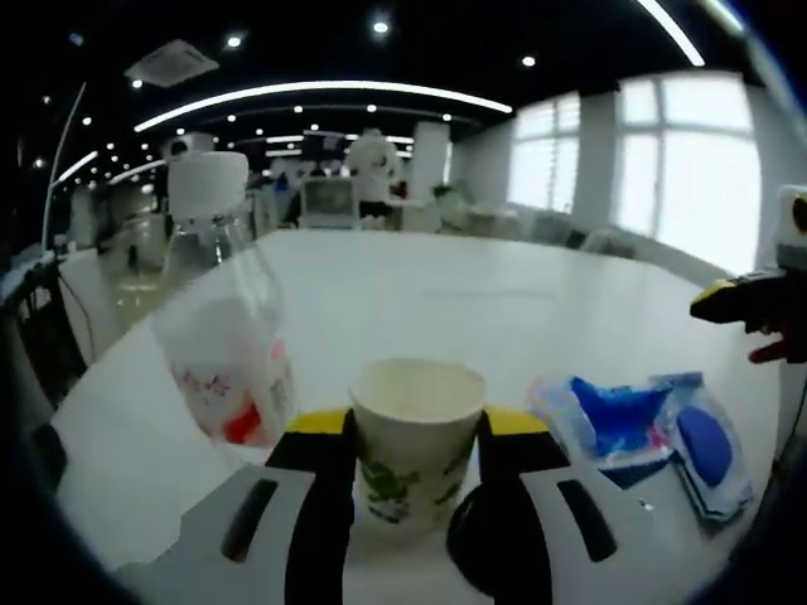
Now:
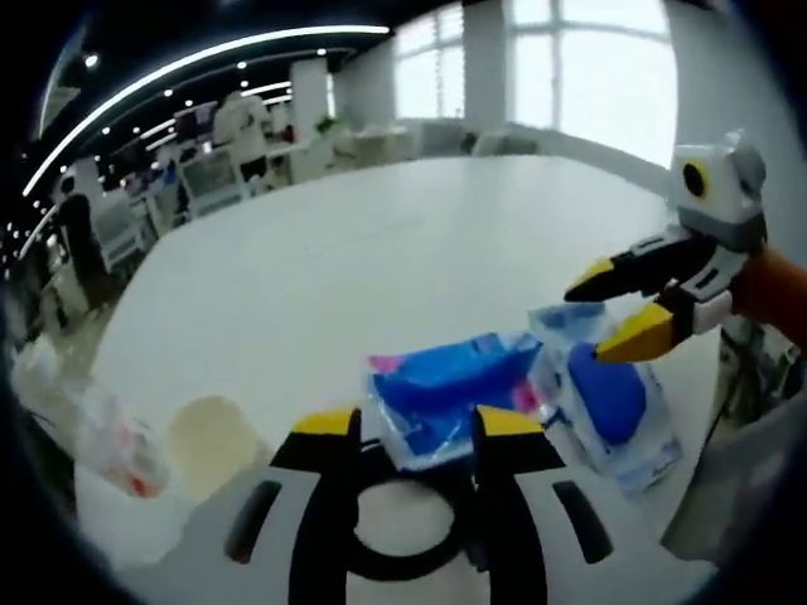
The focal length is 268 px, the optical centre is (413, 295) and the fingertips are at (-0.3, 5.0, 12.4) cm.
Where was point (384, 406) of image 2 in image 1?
[578, 409]
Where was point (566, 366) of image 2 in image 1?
[676, 421]
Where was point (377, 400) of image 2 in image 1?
[573, 403]
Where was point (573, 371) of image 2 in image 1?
[680, 425]
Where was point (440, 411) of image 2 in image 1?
[605, 429]
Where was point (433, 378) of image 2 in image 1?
[608, 397]
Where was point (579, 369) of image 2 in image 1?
[686, 424]
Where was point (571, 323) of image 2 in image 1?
[681, 389]
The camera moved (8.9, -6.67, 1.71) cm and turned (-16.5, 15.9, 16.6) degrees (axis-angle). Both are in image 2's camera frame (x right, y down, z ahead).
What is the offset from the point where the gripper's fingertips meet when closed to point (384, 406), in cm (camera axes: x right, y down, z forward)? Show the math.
Match in image 1: (578, 409)
Lens distortion: large, but it mostly cancels out here
Without the rotation = (578, 409) rotated by (16.5, -15.9, -16.6) degrees = (494, 286)
Parallax in y = 286 − 406 = -120 px
Pixels from centre = 286 − 295 = -9 px
Depth = (focal length × move down − pixels from centre × move ahead) ÷ parallax = (268 × (-6.67) − (-9) × 1.71) ÷ (-120) = (-1787.56 − (-15.39)) ÷ (-120) = -1772.17 ÷ (-120) = 14.8 cm
Right of the camera ≈ -1.7 cm
Down from the camera ≈ 6.5 cm
From the fingertips = (right, down, depth) − fingertips = (-1.7, 6.5, 14.8) − (-0.3, 5.0, 12.4) = (-1.4, 1.5, 2.4) cm
Between the fingers? no
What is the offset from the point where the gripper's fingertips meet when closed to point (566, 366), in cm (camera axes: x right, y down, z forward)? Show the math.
Match in image 1: (676, 421)
Lens distortion: too large to triangulate
Depth ≈ 21.6 cm
Right of the camera ≈ 14.4 cm
Down from the camera ≈ 6.6 cm
From the fingertips = (right, down, depth) − fingertips = (14.4, 6.6, 21.6) − (-0.3, 5.0, 12.4) = (14.7, 1.6, 9.2) cm
Between the fingers? no
